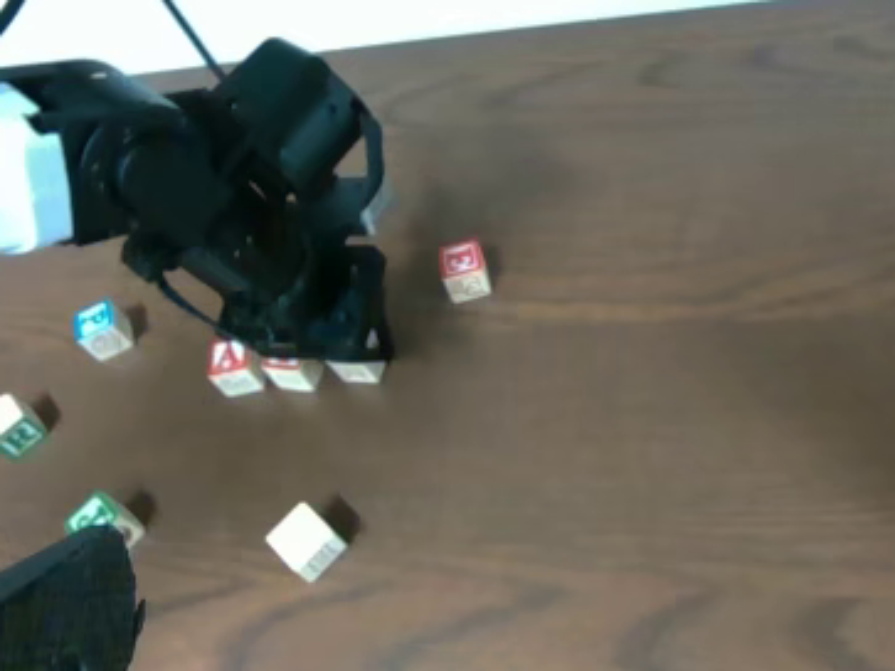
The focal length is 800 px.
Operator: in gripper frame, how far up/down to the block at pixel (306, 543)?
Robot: Go 26.1 centimeters down.
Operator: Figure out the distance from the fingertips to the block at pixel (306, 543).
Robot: The block at pixel (306, 543) is 41.3 centimeters away.
